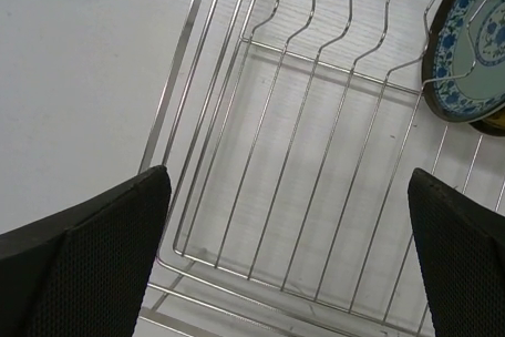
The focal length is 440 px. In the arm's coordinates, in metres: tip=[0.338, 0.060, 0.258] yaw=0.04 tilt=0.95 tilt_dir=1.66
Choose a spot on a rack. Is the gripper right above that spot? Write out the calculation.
Rack: at (317, 134)
Spot straight below the gripper: (317, 164)
Gap right in the image ≈ -0.001 m
Gap up in the image ≈ 0.027 m
Image right, in the arm's axes = (cos(yaw), sin(yaw)) = (cos(0.04), sin(0.04)) = (0.999, 0.040)
Image up, in the arm's axes = (-sin(yaw), cos(yaw)) = (-0.040, 0.999)
Move = gap right × image right + gap up × image up = -0.001 × (0.999, 0.040) + 0.027 × (-0.040, 0.999) = (-0.002, 0.027) m
New position = tip + move = (0.338, 0.060) + (-0.002, 0.027) = (0.336, 0.087) m
Length of the move = √((-0.002)² + 0.027²) = 0.027 m
Lined up (within 0.02 m)? 0.027 ≥ 0.02, so no
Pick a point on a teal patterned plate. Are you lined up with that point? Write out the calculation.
Teal patterned plate: at (502, 12)
Spot straight below the gripper: (317, 164)
Gap right in the image ≈ 0.138 m
Gap up in the image ≈ 0.113 m
Image right, in the arm's axes = (cos(yaw), sin(yaw)) = (cos(0.04), sin(0.04)) = (0.999, 0.040)
Image up, in the arm's axes = (-sin(yaw), cos(yaw)) = (-0.040, 0.999)
Move = gap right × image right + gap up × image up = 0.138 × (0.999, 0.040) + 0.113 × (-0.040, 0.999) = (0.133, 0.118) m
New position = tip + move = (0.338, 0.060) + (0.133, 0.118) = (0.471, 0.178) m
Length of the move = √(0.133² + 0.118²) = 0.178 m
Lined up (within 0.02 m)? 0.178 ≥ 0.02, so no
